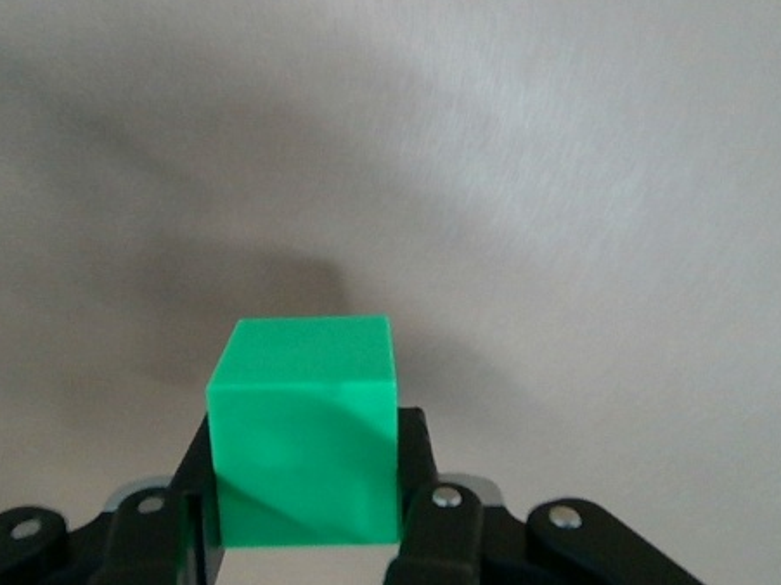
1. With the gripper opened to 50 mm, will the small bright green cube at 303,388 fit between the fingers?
yes
